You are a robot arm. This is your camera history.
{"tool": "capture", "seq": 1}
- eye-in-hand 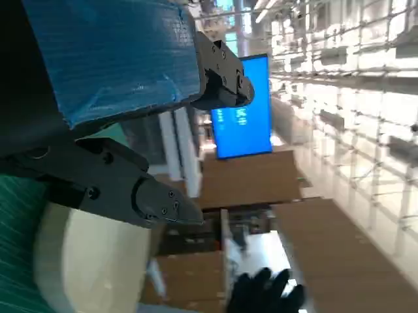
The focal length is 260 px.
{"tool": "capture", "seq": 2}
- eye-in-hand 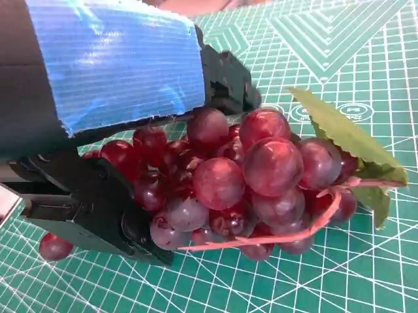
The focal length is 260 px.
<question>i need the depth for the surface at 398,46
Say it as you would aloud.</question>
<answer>One hundred eighty millimetres.</answer>
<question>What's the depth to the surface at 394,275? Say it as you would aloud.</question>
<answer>Ninety-nine millimetres.</answer>
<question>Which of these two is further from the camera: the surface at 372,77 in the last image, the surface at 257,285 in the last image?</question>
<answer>The surface at 372,77 in the last image.</answer>
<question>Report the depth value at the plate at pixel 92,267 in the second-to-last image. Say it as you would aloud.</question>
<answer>Three hundred sixty-seven millimetres.</answer>
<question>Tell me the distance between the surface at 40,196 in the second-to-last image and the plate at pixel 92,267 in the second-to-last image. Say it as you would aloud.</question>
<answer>One hundred forty-three millimetres.</answer>
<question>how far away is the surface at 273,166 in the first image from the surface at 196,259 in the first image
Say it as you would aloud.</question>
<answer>One thousand seven hundred fifty-three millimetres.</answer>
